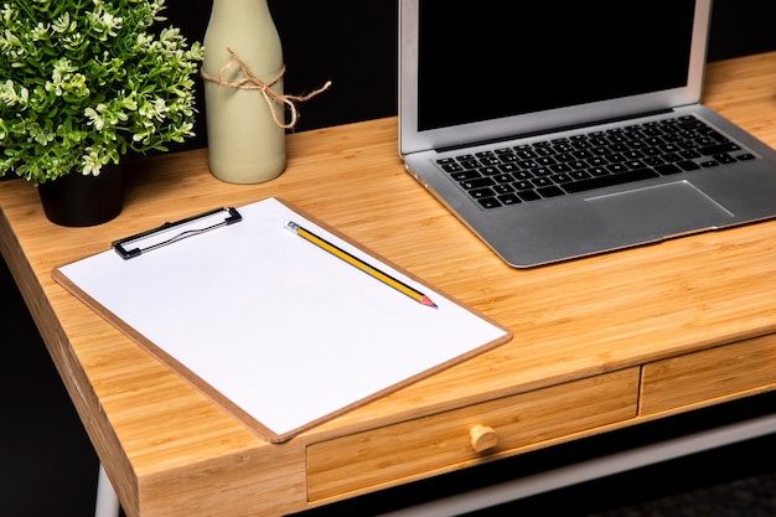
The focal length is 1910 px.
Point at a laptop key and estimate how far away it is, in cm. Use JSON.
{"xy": [609, 180], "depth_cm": 171.7}
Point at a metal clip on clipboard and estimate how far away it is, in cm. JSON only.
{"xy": [175, 232], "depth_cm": 164.1}
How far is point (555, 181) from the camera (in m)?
1.711
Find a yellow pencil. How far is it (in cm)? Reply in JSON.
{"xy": [360, 264], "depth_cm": 159.2}
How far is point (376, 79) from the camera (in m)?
2.077
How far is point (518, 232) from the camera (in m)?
1.636
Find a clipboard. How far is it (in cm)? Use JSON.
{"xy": [275, 316], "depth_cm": 152.8}
